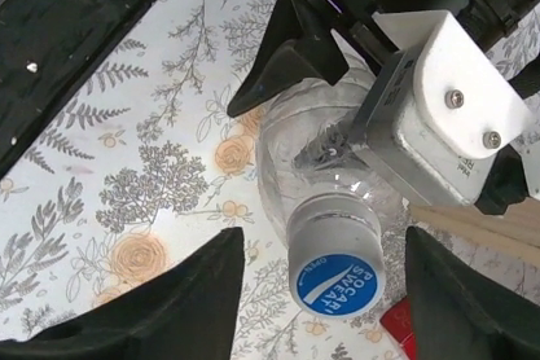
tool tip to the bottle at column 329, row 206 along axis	1.6 centimeters
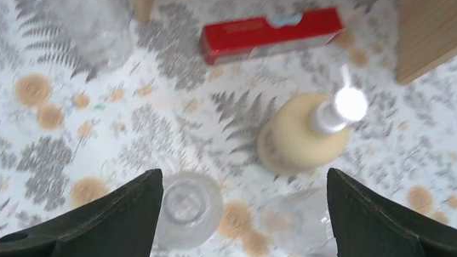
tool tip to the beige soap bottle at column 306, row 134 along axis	12.4 centimeters
